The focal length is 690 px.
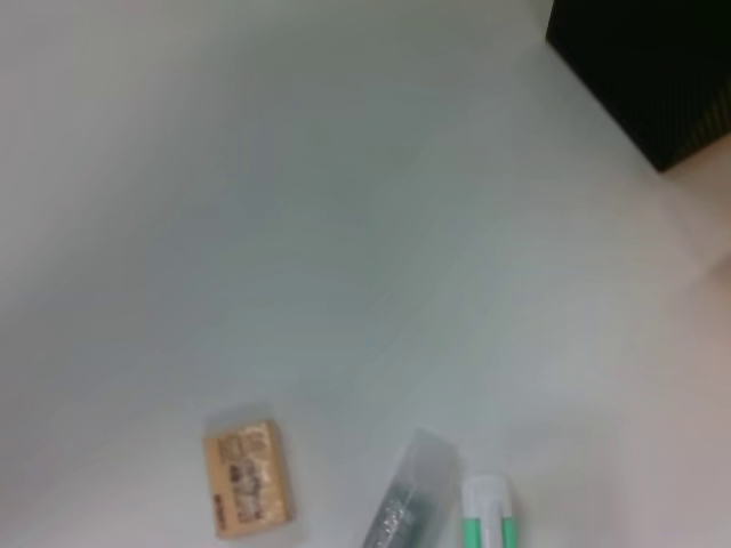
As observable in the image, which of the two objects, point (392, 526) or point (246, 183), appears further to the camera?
point (246, 183)

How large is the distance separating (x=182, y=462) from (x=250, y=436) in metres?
0.03

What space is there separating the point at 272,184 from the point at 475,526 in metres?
0.14

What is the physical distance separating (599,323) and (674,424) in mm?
38

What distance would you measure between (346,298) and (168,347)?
2.48 inches

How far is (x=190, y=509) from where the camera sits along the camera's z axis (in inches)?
8.67

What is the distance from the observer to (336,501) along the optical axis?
21.8cm

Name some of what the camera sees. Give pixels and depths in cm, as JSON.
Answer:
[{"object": "pen holder", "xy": [652, 69], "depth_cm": 21.9}, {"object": "eraser", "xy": [247, 478], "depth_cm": 21.4}]

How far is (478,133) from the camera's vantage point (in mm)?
254

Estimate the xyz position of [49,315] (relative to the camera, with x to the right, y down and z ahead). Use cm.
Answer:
(-11.3, 1.4, 24.3)

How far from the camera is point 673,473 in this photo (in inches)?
8.43

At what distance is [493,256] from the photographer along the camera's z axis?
9.40 inches

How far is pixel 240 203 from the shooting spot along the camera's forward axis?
251 mm

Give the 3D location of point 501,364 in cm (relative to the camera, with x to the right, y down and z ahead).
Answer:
(4.2, 2.9, 22.8)

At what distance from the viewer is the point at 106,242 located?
25.0cm

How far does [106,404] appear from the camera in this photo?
232mm

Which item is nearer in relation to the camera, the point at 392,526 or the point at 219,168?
the point at 392,526
